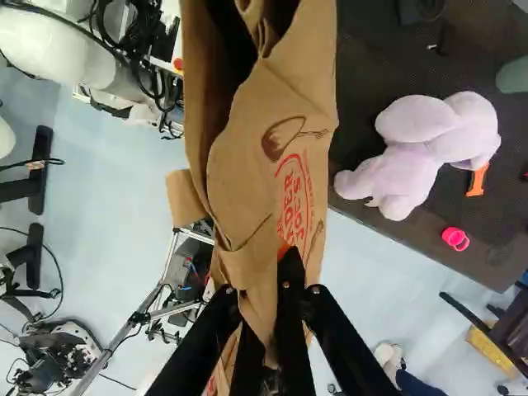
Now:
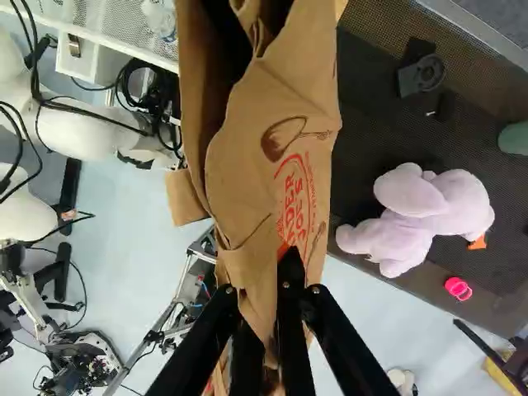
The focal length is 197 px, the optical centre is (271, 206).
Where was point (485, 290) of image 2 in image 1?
[480, 241]
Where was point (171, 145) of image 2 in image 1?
[152, 93]
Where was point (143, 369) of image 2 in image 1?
[127, 358]
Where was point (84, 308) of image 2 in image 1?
[60, 295]
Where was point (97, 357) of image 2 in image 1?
[77, 347]
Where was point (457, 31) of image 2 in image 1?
out of view
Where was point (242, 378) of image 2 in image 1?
on the gripper
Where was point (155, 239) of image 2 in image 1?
[137, 217]
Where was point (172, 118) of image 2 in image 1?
[152, 58]
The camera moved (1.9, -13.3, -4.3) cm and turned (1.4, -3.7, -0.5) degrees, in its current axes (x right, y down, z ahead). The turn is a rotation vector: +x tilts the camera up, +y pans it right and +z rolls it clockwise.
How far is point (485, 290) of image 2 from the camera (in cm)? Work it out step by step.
In image 1: (480, 241)
Lens distortion: too large to triangulate
Estimated depth ≈ 59.4 cm
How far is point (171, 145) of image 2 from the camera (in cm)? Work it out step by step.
In image 1: (152, 93)
Lens distortion: small
Without the rotation = (152, 93) rotated by (-1.4, 3.7, 0.5) degrees = (171, 102)
Shift in y = 102 - 145 = -43 px
Pixels from centre = 102 - 206 = -104 px
Depth = (focal length × move down - pixels from centre × move ahead) / shift = (197 × (-13.3) - (-104) × (-4.3)) / (-43) = (-2620.1 - 447.2) / (-43) = -3067.3 / (-43) = 71.3 cm
